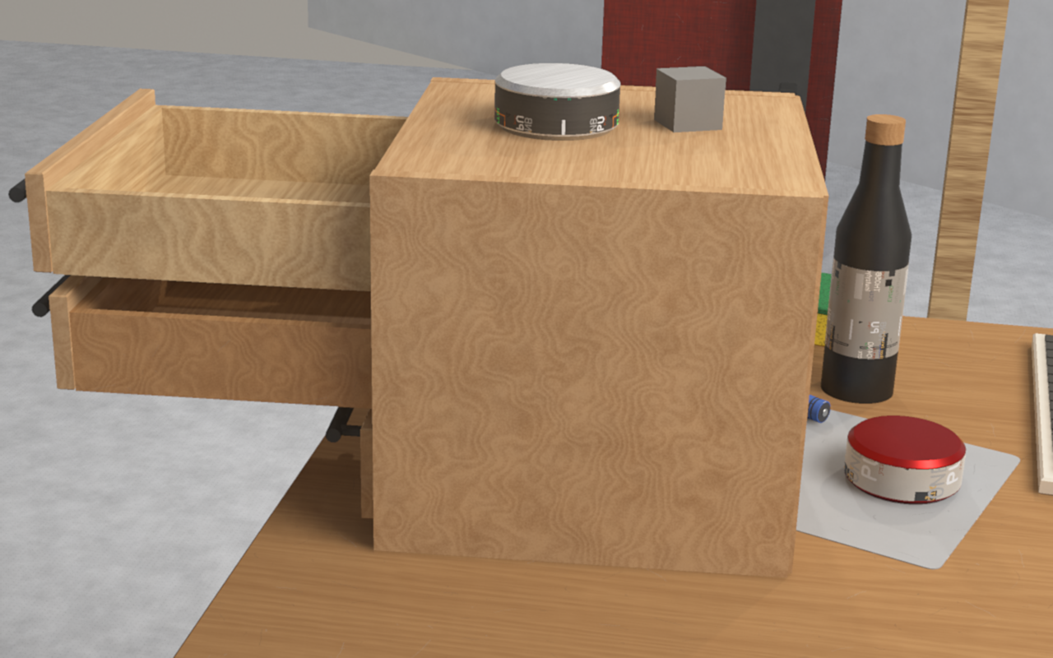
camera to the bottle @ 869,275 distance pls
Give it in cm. approximately 128.8cm
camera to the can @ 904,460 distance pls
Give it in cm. approximately 115.1cm
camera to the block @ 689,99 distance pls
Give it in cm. approximately 109.7cm
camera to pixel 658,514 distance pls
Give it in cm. approximately 105.4cm
